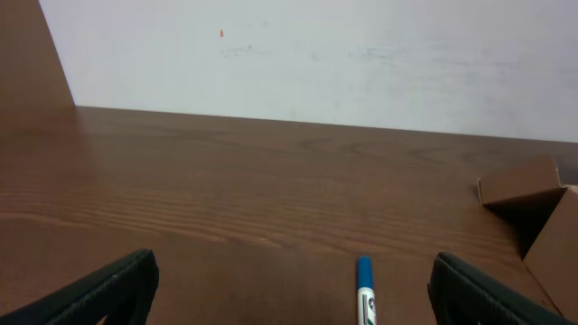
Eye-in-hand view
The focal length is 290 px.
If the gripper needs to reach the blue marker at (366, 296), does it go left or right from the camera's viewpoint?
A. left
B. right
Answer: B
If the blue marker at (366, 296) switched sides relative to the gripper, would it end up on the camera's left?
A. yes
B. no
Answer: A
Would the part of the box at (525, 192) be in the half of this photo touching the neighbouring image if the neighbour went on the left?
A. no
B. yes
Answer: A
